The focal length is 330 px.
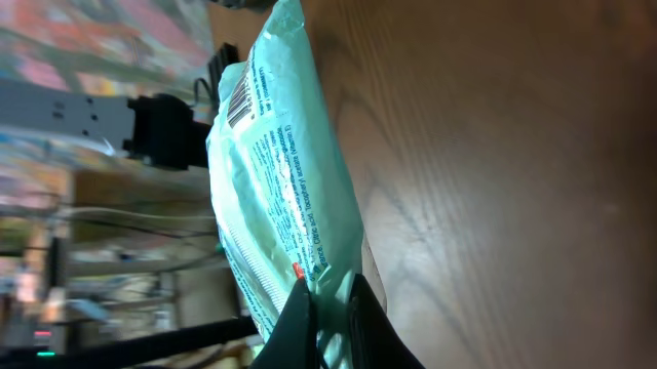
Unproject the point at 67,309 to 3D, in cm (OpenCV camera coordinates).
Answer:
(-89.8, 43.8, 114.6)

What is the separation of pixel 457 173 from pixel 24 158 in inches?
61.42

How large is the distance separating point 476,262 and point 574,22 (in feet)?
0.64

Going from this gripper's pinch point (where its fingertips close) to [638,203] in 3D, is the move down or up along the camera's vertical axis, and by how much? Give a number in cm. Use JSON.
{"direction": "up", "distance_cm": 2.2}

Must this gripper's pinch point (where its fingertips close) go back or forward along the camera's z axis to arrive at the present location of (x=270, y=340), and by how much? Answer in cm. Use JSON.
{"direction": "back", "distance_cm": 3.5}

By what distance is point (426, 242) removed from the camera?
0.30 m

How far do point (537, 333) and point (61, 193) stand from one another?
170.6cm

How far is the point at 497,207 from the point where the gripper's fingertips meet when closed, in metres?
0.22

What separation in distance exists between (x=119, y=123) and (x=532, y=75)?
40.9cm

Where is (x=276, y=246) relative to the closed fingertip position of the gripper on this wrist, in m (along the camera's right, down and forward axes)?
(-0.014, -0.016, 0.004)

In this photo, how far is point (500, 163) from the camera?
0.874 ft

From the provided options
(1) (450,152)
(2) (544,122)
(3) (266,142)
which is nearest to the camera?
(3) (266,142)

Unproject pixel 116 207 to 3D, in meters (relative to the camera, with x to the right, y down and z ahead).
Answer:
(-0.957, 0.112, 1.514)

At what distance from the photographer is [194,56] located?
102.7 centimetres

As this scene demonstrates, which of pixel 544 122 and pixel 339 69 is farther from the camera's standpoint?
pixel 339 69

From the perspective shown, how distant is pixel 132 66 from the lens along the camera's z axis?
1.00m

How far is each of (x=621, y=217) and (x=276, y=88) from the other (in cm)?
24.3

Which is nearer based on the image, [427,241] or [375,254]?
[427,241]

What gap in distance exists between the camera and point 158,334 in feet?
1.18

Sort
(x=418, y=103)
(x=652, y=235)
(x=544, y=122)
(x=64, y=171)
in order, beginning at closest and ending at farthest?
1. (x=652, y=235)
2. (x=544, y=122)
3. (x=418, y=103)
4. (x=64, y=171)

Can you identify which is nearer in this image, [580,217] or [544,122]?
[580,217]

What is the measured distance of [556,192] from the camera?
23.8 cm

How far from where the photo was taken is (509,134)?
0.867ft

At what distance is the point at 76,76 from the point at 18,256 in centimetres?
120.7

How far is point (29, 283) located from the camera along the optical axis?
4.456 ft

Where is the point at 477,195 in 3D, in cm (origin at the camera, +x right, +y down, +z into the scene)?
(12.6, 1.0, 27.5)

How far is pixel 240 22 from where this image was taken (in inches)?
22.61
